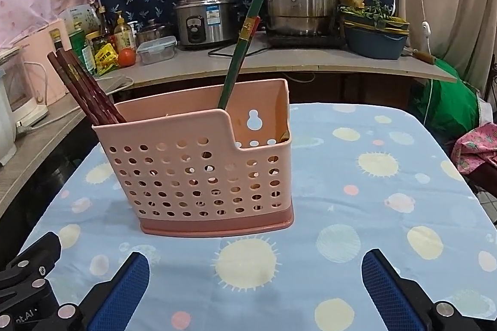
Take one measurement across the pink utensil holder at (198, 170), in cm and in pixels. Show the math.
Actual size: about 15.9 cm
Opposite edges: (188, 89), (207, 236)
Size in the image = sqrt((207 - 188)^2 + (236 - 89)^2) = 148 px
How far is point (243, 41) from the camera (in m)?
0.172
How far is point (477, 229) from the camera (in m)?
0.247
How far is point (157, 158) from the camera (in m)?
0.229
